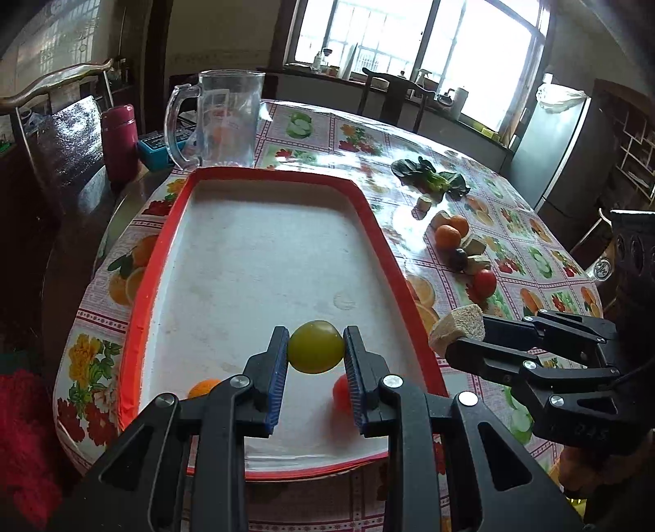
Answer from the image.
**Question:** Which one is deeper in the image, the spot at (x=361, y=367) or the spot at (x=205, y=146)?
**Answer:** Farther: the spot at (x=205, y=146)

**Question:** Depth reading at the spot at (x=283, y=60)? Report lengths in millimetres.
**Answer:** It's roughly 1182 millimetres from the lens.

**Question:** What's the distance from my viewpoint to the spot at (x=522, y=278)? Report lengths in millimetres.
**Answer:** Estimated at 317 millimetres.

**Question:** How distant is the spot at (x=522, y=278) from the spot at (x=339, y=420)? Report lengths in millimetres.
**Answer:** Around 384 millimetres, point to point.

